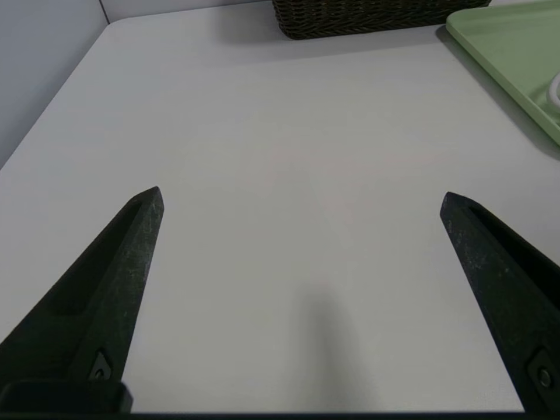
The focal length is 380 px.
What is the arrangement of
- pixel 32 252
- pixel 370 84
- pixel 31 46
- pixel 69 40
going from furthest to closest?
pixel 69 40
pixel 31 46
pixel 370 84
pixel 32 252

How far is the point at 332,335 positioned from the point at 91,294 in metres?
0.130

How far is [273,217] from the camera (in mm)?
242

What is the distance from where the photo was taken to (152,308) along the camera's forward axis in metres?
0.201

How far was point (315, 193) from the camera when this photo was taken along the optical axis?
25.4 centimetres

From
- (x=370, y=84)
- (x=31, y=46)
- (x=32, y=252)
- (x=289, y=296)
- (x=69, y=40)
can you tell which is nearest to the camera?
(x=289, y=296)

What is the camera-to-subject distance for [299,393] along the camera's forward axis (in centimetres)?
16.5

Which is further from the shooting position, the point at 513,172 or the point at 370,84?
the point at 370,84

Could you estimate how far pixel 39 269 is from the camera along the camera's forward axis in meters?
0.228

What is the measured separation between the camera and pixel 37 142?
13.12 inches

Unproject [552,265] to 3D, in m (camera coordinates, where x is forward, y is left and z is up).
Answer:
(0.087, -0.062, -0.013)

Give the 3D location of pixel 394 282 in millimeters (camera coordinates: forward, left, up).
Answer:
(200, -61, -38)

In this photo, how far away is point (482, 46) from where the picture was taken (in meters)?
0.378

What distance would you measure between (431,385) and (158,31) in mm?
523

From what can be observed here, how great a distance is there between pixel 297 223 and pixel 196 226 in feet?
0.214

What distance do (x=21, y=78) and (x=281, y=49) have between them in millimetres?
270

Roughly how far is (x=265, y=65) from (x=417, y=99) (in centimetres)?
16.4

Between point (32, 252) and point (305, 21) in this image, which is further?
point (305, 21)

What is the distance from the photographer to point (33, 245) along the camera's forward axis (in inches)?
9.57

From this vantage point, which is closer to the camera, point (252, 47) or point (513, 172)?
point (513, 172)

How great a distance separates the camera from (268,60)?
40.6 cm

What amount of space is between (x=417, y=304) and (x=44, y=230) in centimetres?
24.2

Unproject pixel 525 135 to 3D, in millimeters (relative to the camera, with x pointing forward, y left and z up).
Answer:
(278, -181, 55)
